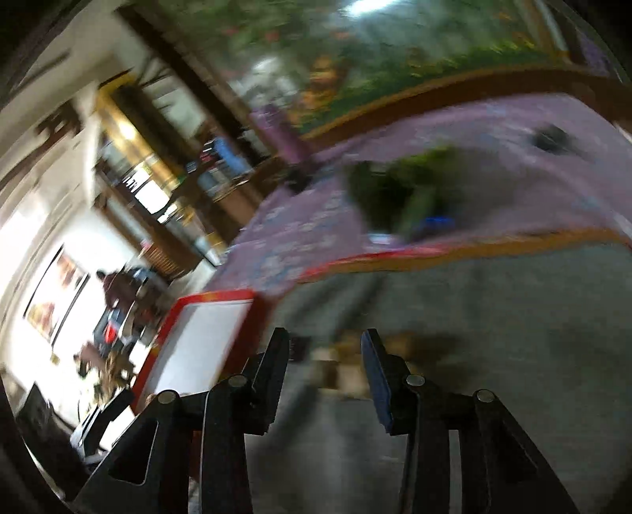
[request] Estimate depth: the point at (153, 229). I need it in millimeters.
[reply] 3098mm from the camera.
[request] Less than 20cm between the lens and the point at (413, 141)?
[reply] no
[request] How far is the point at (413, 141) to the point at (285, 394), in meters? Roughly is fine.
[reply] Around 0.49m.
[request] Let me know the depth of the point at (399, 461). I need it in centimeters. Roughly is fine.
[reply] Roughly 12cm.
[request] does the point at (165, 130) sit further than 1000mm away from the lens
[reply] yes
